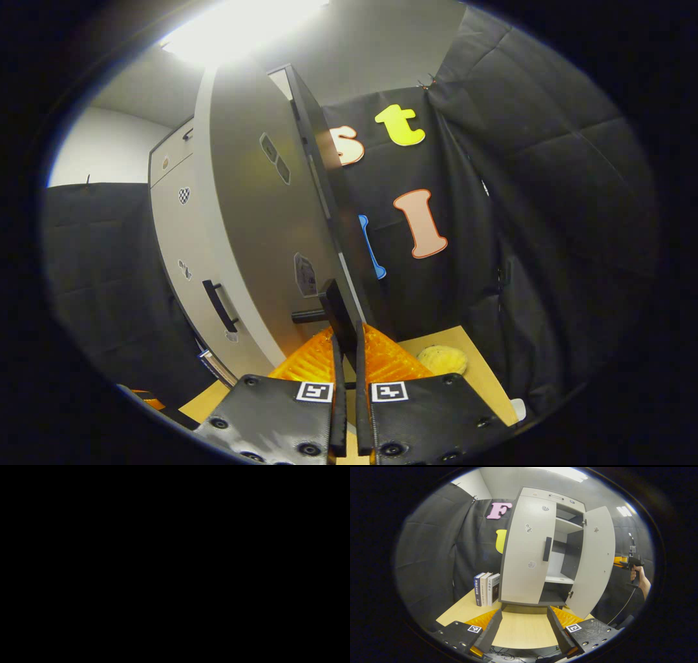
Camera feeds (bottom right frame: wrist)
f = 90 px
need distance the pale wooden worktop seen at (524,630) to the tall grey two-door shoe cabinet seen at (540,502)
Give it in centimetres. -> 96.8 cm.
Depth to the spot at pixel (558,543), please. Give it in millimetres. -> 751 mm.
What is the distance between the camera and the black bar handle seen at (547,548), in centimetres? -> 45.4 cm.
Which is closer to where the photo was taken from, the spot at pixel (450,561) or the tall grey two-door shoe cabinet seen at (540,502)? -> The tall grey two-door shoe cabinet seen at (540,502).
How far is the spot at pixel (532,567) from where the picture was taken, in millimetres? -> 514 mm.
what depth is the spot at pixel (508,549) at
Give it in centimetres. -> 49.3 cm.
